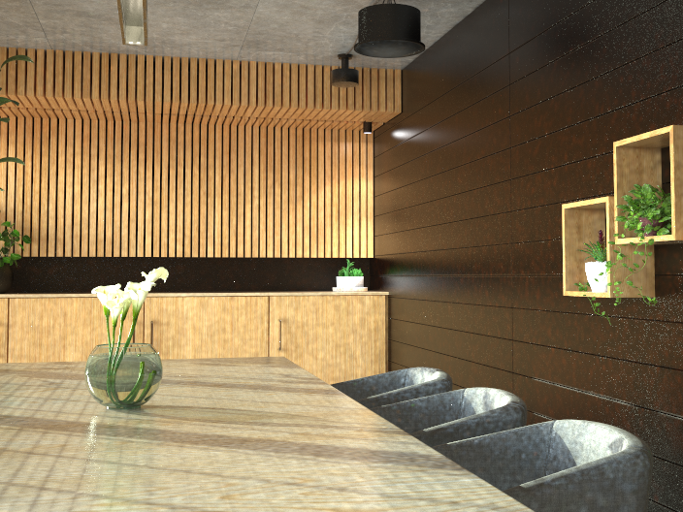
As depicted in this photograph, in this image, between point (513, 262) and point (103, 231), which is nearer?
point (513, 262)

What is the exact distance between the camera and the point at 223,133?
9265 mm

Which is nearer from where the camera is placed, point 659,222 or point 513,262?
point 659,222

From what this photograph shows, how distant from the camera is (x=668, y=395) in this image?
4062mm

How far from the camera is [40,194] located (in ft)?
29.7

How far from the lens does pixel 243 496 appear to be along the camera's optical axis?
201cm

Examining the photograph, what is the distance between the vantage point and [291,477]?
7.21 ft

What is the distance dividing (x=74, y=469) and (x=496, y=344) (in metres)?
4.24

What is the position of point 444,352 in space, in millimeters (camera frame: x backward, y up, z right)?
(-7231, -809, 868)

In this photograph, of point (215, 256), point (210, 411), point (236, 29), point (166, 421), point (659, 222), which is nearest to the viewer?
point (166, 421)

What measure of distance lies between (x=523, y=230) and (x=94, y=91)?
4.32 m

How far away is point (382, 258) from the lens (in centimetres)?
922

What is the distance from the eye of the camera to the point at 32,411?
3.29 m

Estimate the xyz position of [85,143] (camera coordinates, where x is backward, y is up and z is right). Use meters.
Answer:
(-8.96, 1.17, -2.65)

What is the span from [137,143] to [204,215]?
1.07 metres

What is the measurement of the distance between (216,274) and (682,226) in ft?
21.2

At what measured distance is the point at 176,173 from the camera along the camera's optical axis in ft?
30.7

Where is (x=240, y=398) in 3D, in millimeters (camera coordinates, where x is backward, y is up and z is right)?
(-3625, -592, -422)

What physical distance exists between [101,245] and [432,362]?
12.2 ft

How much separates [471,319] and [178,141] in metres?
4.10

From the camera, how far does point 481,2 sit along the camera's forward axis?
6.40m

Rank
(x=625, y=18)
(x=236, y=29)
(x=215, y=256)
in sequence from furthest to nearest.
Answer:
(x=215, y=256)
(x=236, y=29)
(x=625, y=18)

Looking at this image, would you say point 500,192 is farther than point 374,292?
No
